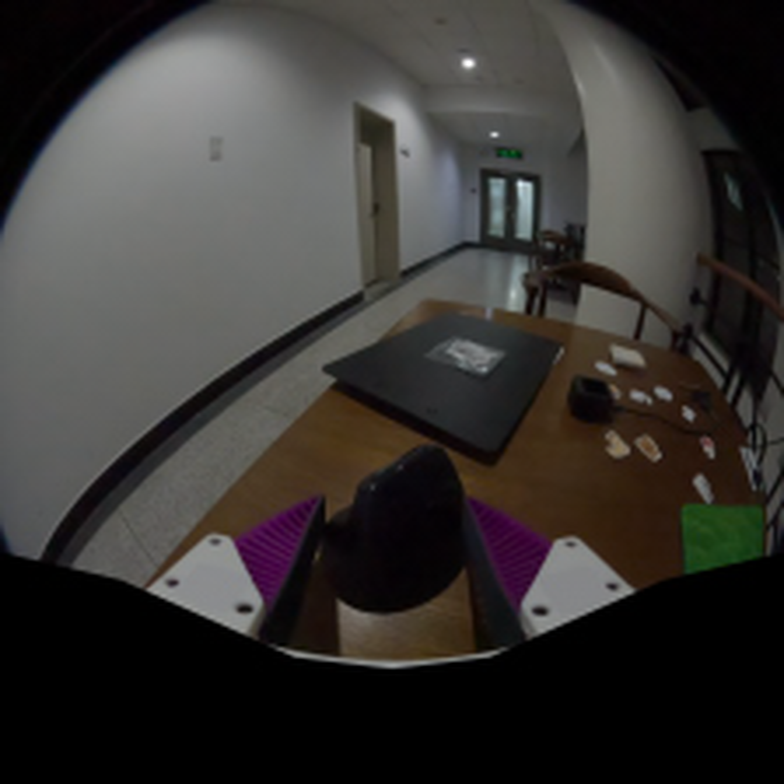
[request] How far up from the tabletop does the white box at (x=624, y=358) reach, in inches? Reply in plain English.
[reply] It's 0.8 inches tall.
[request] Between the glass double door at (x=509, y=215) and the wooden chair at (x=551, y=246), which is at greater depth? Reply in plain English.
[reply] The glass double door.
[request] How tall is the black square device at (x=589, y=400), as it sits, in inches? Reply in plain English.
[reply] It stands 1.3 inches high.
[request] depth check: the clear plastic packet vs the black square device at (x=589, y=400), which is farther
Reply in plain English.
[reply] The clear plastic packet, by depth.
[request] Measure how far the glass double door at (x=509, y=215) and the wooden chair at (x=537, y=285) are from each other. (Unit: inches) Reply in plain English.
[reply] About 229.6 inches.
